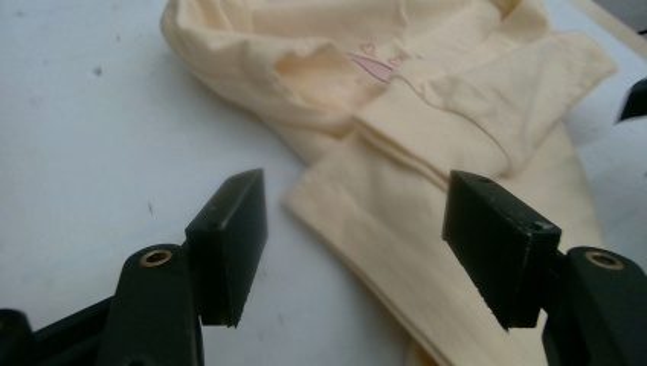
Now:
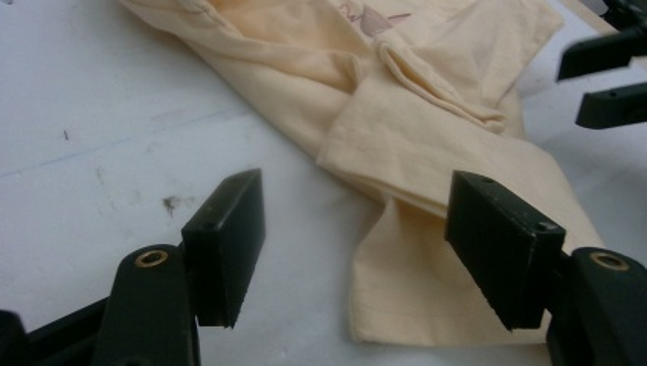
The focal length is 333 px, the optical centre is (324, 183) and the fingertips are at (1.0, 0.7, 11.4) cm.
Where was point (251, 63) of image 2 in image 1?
[313, 130]
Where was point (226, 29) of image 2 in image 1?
[292, 98]
